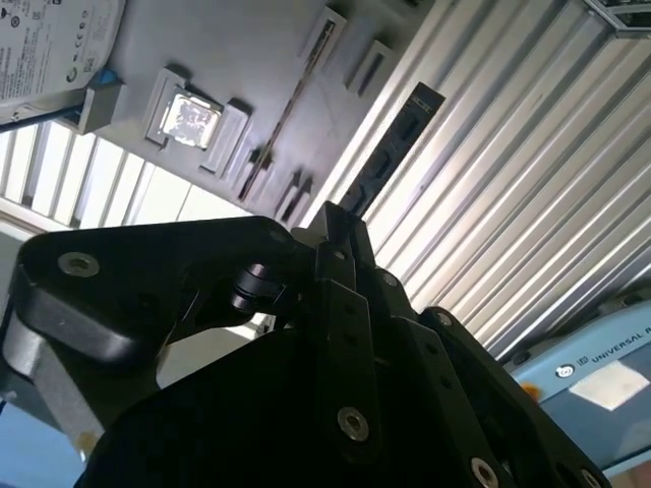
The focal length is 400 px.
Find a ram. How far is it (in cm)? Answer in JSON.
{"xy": [391, 153], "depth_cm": 14.1}
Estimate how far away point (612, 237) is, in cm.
34.1
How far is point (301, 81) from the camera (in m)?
0.28
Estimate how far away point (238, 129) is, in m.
0.29
